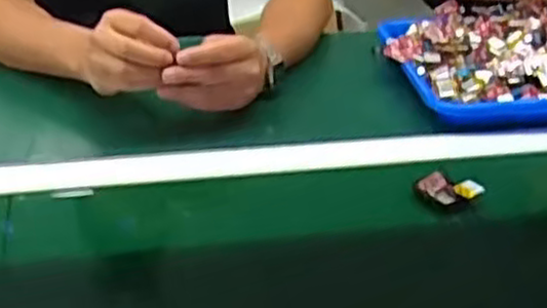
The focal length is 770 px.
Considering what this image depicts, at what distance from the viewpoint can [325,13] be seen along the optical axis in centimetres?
97.7

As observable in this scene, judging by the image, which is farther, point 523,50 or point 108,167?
point 523,50

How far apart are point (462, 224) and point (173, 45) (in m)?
0.31

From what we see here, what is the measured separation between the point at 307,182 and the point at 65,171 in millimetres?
226

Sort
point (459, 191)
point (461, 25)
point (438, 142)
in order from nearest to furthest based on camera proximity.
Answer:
point (459, 191)
point (438, 142)
point (461, 25)

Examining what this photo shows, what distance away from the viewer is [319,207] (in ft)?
2.35

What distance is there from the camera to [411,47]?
897mm

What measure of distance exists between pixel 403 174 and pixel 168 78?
23.6cm

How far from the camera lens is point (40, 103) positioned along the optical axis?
2.872ft

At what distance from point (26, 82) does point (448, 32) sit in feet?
1.67

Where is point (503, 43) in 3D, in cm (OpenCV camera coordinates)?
(26.5, -12.7, 89.7)

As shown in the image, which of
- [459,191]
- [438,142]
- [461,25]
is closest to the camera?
[459,191]

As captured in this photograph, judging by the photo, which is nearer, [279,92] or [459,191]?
[459,191]

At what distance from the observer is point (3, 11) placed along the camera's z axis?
86.8 centimetres

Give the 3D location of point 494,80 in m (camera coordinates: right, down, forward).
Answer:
(0.244, -0.081, 0.861)

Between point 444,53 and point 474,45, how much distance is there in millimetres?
39

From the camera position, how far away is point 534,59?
2.834 ft

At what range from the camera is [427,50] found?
894mm

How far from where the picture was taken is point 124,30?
2.358 feet

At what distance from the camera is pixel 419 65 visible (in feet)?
2.87

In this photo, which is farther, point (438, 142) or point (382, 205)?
point (438, 142)

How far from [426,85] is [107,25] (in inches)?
13.41

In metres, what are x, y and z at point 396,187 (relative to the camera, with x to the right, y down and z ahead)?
(0.112, 0.030, 0.700)
